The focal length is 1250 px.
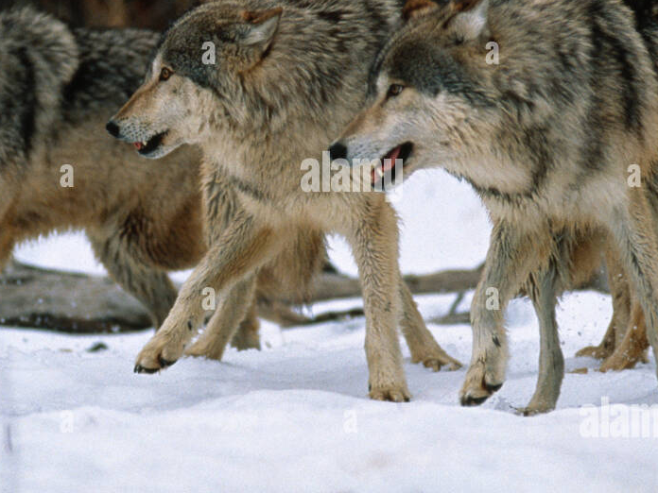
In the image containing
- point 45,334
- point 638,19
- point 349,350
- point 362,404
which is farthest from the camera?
point 45,334

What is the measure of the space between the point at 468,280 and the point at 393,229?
3.07 metres

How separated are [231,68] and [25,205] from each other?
173 cm

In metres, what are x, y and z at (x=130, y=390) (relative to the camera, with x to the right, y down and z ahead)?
(-0.74, 0.54, 4.69)

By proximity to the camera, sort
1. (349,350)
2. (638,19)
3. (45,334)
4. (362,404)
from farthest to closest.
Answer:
(45,334), (349,350), (638,19), (362,404)

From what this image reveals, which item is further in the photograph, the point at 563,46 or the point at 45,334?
the point at 45,334

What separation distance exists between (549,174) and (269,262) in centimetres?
171

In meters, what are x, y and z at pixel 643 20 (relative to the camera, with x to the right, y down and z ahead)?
(1.20, -0.86, 4.73)

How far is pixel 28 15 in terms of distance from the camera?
6420 millimetres

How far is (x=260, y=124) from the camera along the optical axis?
4.82 m

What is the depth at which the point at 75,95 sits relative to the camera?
6221 mm

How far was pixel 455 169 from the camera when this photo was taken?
4.22 meters

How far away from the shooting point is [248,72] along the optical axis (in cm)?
481

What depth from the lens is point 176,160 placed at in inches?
247

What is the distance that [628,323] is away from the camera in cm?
560

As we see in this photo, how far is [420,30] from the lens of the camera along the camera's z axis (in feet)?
13.8

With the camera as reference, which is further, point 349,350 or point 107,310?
point 107,310

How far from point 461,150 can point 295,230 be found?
1147 millimetres

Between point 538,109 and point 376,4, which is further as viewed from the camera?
point 376,4

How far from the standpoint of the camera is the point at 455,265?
28.4 feet

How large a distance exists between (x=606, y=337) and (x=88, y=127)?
2.69 m

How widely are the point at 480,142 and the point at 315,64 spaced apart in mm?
991

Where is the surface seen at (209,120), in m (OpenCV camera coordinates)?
(-0.46, -0.48, 4.81)
